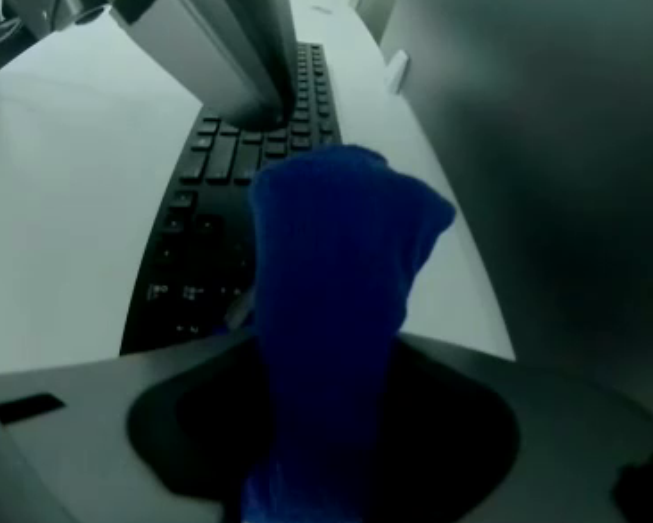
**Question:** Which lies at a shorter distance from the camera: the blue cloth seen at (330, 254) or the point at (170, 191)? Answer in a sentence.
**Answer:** The blue cloth seen at (330, 254) is nearer.

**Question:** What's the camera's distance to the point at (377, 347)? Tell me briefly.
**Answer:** Estimated at 7.9 centimeters.

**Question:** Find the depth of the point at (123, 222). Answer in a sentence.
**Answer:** It's about 16.6 centimeters away.

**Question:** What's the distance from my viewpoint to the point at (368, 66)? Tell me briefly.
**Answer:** Approximately 37.5 centimeters.

